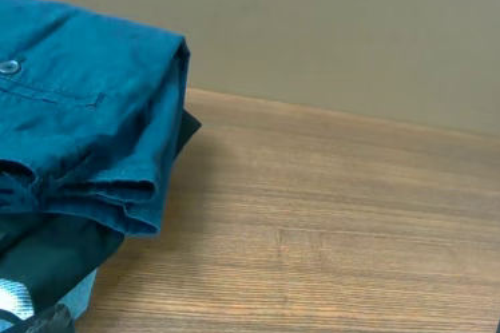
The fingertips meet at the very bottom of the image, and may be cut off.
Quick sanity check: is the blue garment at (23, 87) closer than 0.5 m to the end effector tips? yes
